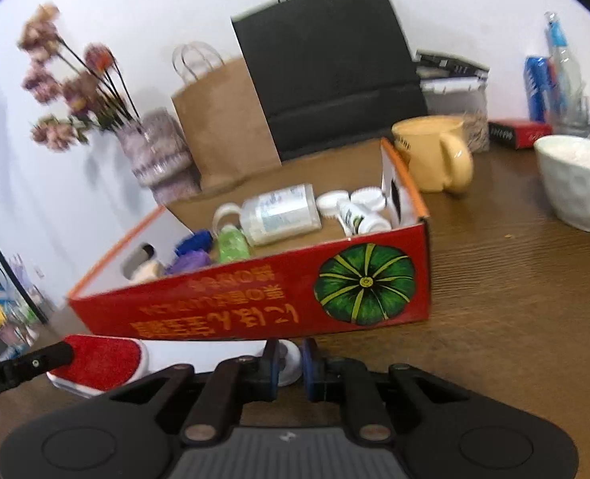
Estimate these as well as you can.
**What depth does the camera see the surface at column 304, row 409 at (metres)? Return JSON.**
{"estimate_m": 0.145}

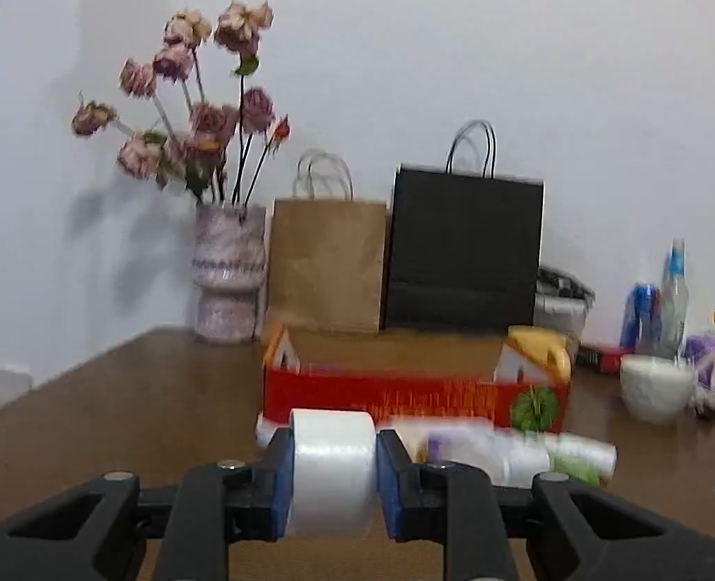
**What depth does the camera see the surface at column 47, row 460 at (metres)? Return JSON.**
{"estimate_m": 0.379}

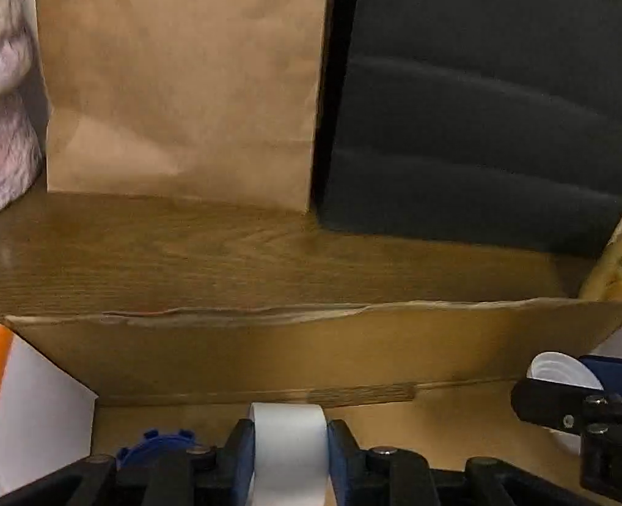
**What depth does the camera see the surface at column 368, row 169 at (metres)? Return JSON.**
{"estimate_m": 0.293}

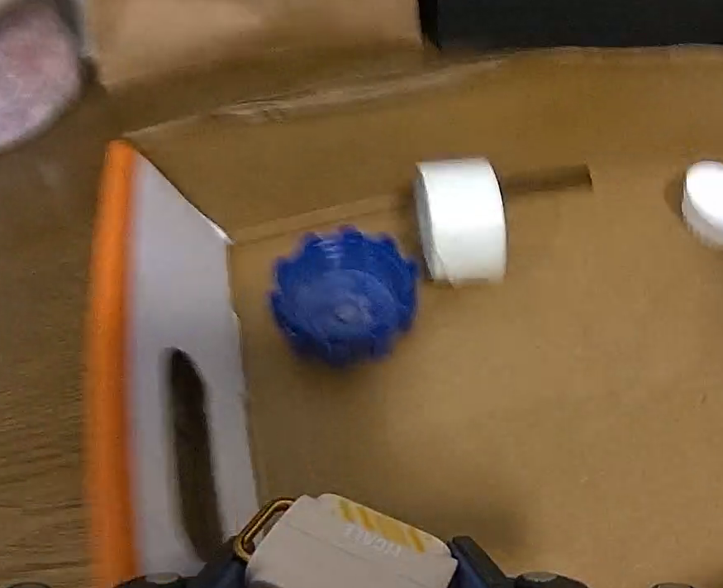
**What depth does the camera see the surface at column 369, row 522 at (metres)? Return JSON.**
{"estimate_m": 0.134}

